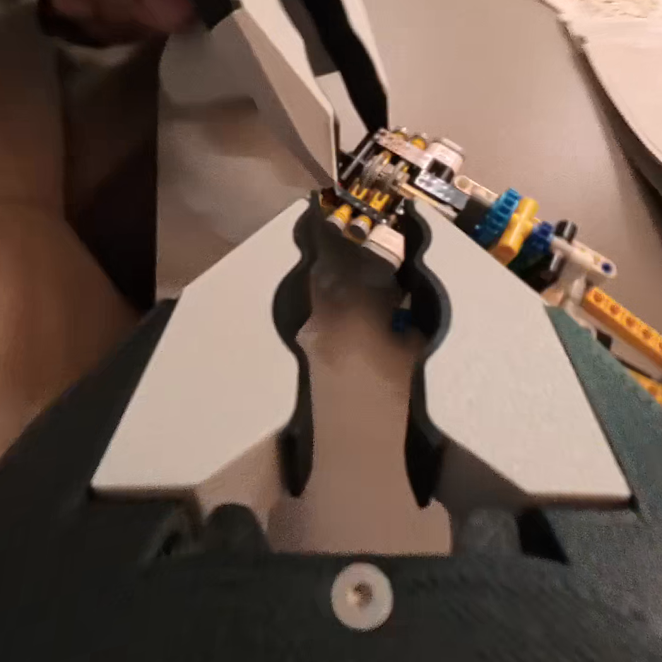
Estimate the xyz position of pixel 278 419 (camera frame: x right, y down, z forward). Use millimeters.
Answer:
(-7, 12, 75)

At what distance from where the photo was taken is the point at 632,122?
0.27 m

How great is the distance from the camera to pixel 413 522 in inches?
7.69

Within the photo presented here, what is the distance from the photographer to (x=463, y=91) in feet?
0.83

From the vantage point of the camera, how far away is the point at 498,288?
0.10 meters

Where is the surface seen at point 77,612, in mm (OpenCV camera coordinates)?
(-24, 26, 56)

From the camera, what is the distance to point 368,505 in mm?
192

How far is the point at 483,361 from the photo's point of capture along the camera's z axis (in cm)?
8.2

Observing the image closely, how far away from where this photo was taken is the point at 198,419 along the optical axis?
0.251ft

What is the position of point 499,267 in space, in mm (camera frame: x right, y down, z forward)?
(35, -14, 100)

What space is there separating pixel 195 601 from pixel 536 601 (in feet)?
0.11

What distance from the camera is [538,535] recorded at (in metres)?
0.07

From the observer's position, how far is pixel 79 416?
0.255 ft
